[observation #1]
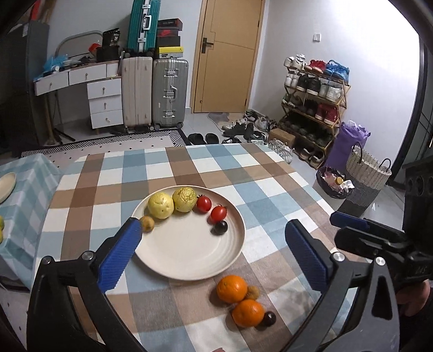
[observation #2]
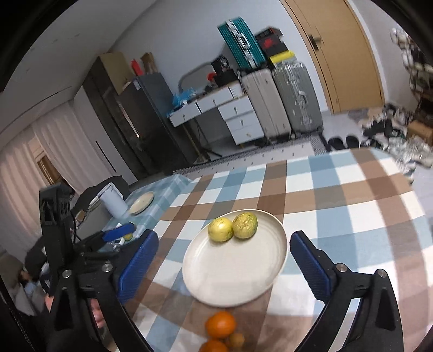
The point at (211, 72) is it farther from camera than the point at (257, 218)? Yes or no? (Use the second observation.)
Yes
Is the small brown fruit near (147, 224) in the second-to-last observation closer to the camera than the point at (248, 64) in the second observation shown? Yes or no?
Yes
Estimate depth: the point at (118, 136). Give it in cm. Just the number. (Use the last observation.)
232.1
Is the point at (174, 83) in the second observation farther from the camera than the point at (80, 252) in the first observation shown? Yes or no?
Yes
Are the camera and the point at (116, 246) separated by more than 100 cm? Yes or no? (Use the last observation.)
No
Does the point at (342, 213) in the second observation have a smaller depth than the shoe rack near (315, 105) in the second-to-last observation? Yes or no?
Yes
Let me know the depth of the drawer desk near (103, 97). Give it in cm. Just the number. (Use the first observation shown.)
124.6
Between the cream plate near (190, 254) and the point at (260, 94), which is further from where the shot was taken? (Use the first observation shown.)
point at (260, 94)
